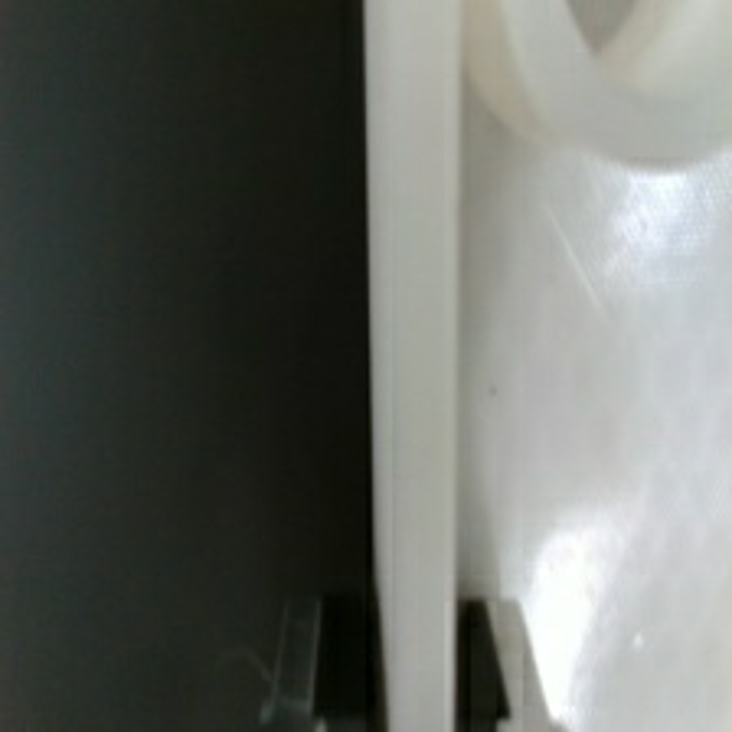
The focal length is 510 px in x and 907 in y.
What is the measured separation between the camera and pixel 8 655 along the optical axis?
11.5 centimetres

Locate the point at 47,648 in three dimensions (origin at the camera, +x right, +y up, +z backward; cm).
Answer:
(-7.2, -3.6, -11.6)

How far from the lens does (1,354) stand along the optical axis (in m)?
0.106

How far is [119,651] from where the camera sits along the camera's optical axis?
116 millimetres

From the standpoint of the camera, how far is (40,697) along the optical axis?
0.117 metres

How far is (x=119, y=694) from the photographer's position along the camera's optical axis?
0.118 m

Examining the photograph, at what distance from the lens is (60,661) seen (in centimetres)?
11.6

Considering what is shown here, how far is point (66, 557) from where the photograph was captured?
11.3 centimetres

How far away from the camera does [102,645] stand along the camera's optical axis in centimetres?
11.6

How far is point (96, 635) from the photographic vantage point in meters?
0.116
